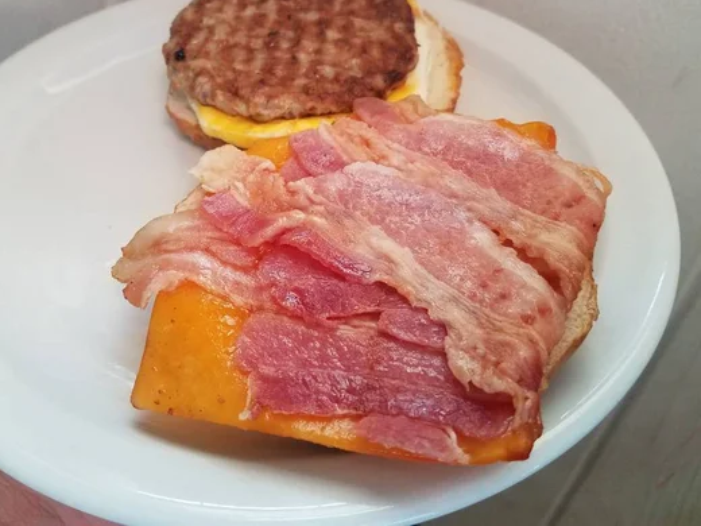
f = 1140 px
Q: How far is the browned sausage patty located at (290, 43) from me, looking through this camera?
Options: 25.3cm | 40.0cm | 63.4cm
A: 40.0cm
